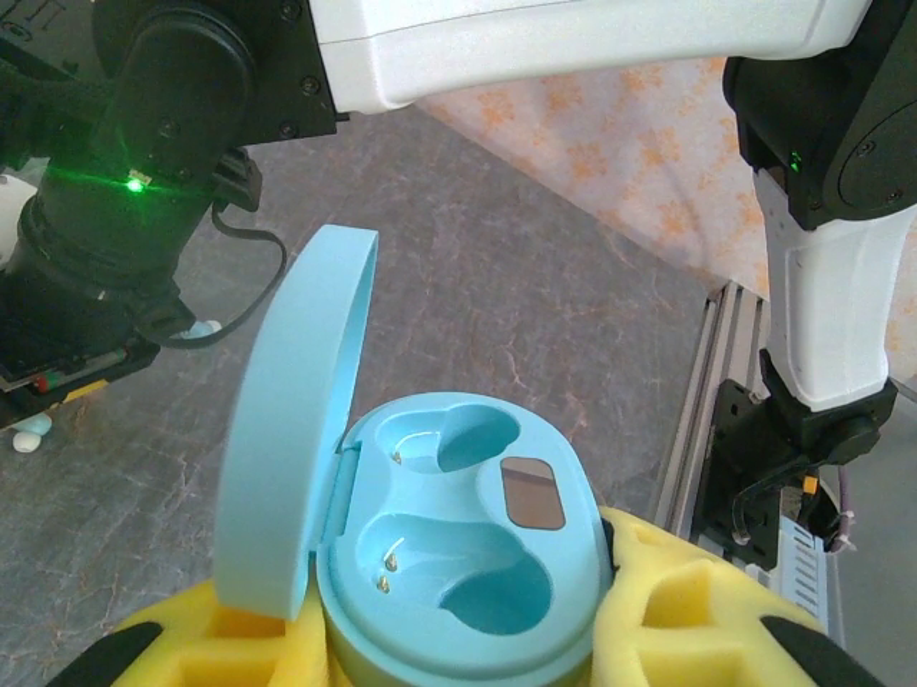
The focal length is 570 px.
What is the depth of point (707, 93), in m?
0.644
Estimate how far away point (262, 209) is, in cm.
51.2
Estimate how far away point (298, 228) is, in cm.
51.2
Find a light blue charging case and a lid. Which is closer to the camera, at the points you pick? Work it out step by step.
Light blue charging case: pixel (459, 553), depth ≈ 7.8 cm
Lid: pixel (293, 430), depth ≈ 5.7 cm
Depths: 5.7 < 7.8
Closer: lid
